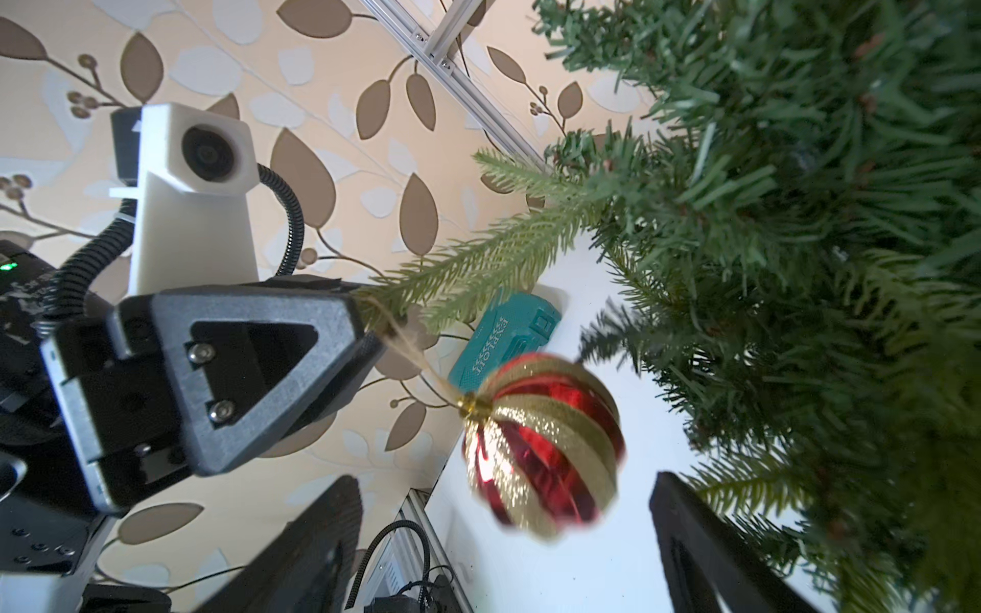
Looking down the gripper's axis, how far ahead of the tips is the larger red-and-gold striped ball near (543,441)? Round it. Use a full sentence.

The along-axis distance from the fingertips to the larger red-and-gold striped ball near (543,441) works out to 0.03 m.

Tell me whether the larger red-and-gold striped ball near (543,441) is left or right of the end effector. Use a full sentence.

Horizontally, the larger red-and-gold striped ball near (543,441) is offset from the gripper to the right.

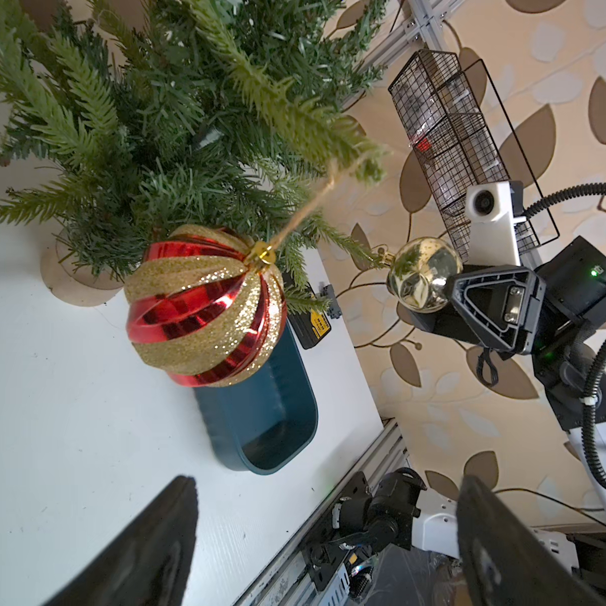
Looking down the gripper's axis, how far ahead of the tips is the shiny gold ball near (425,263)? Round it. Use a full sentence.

The along-axis distance from the fingertips to the shiny gold ball near (425,263) works out to 0.19 m.

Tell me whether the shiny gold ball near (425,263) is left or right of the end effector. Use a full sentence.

Horizontally, the shiny gold ball near (425,263) is offset from the gripper to the right.

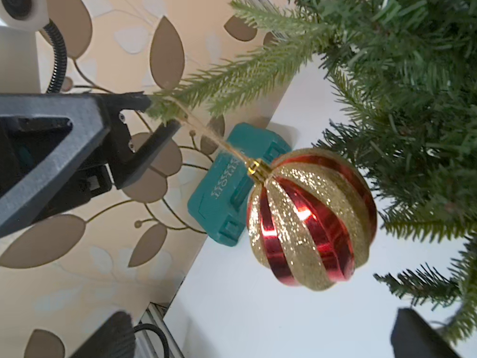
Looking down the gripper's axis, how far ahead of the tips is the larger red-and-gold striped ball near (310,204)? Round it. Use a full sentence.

The along-axis distance from the fingertips to the larger red-and-gold striped ball near (310,204) works out to 0.08 m.

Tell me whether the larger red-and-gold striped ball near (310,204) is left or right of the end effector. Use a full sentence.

Horizontally, the larger red-and-gold striped ball near (310,204) is offset from the gripper to the right.

